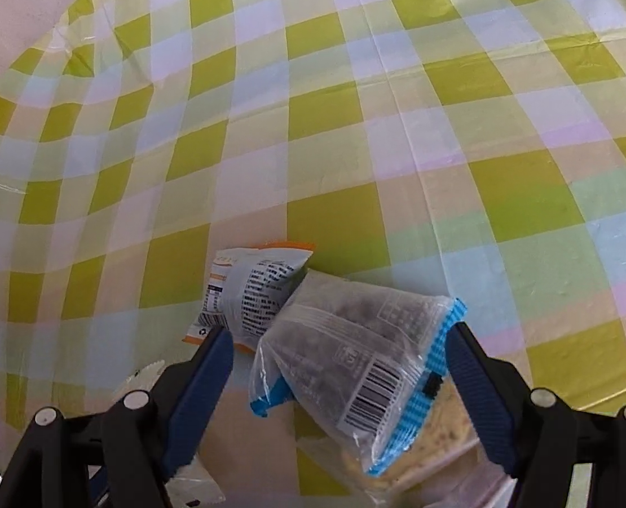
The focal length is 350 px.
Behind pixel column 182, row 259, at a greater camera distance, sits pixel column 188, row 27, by 4.3 inches.
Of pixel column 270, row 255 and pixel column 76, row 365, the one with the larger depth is pixel column 76, row 365.
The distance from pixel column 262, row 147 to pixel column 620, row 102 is 11.0 inches.
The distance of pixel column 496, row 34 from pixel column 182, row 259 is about 12.2 inches.
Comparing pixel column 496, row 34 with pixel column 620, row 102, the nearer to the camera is pixel column 620, row 102.
